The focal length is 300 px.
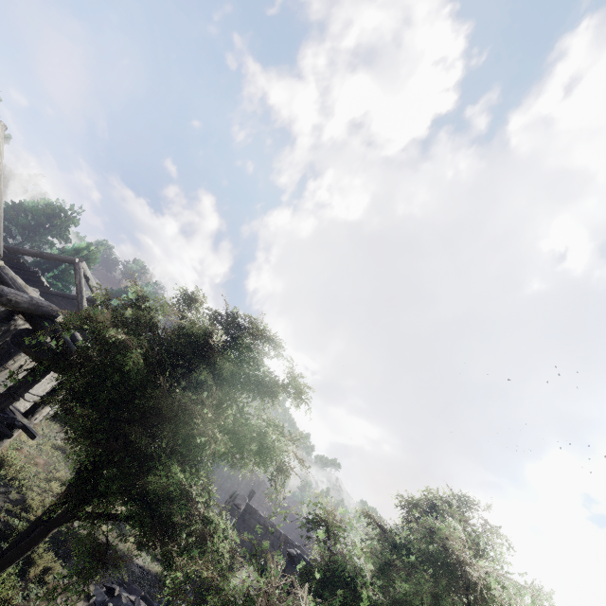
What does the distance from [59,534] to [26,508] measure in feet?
4.68

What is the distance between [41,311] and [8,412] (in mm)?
4815

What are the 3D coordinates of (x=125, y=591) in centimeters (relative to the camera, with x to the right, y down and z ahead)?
(-627, 1018, 1070)

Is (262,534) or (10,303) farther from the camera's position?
(262,534)

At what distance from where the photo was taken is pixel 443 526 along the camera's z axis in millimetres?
3910

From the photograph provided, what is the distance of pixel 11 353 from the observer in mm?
7902

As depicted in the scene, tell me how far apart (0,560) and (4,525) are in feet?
11.4

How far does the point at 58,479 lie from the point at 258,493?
33934 mm

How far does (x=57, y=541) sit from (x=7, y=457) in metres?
4.02

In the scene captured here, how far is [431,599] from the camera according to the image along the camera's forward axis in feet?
11.2

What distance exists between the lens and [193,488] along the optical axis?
518 centimetres

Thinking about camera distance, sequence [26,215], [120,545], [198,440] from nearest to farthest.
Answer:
[198,440] → [120,545] → [26,215]

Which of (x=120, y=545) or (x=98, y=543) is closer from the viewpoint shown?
(x=98, y=543)

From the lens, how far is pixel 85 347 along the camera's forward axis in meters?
9.52

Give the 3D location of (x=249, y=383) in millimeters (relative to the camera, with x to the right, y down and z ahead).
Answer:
(-1585, 2398, 8977)

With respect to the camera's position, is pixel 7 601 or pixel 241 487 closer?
pixel 7 601

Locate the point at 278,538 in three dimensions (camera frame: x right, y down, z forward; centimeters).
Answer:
(-124, 1207, 1555)

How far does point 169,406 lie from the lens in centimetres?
673

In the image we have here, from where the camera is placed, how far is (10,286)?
846 cm

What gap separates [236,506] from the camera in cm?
1422

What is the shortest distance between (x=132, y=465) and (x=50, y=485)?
9587 mm

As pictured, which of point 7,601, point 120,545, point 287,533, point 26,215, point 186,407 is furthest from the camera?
point 287,533

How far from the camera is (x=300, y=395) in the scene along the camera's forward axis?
367 inches
